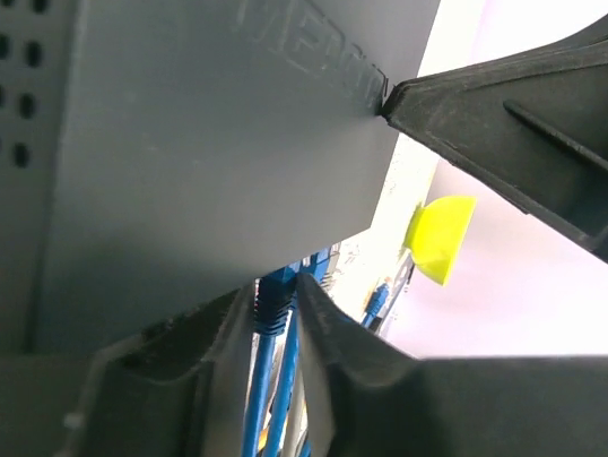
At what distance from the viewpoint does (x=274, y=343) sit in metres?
0.144

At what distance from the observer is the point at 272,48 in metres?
0.070

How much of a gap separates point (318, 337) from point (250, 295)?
0.034 m

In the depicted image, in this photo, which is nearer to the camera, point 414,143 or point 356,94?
point 356,94

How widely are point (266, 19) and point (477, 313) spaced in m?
0.706

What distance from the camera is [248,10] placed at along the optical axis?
0.199 ft

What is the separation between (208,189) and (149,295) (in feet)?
0.059

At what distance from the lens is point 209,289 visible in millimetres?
81

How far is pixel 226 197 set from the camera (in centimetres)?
7.3

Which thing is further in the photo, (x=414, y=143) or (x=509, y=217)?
(x=509, y=217)

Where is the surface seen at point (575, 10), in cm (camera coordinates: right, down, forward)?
(29.4, -23.6, 49.3)

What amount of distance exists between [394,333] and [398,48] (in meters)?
0.691

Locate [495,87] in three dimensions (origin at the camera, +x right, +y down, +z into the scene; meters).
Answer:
(0.058, -0.043, 0.138)

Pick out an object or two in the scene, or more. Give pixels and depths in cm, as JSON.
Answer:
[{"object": "blue plug", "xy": [270, 305], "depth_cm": 14.0}]

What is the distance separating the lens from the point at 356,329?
0.094 metres

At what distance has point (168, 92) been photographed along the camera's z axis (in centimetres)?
5.2

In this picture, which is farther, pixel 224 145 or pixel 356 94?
pixel 356 94

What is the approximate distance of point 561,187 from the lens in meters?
0.152
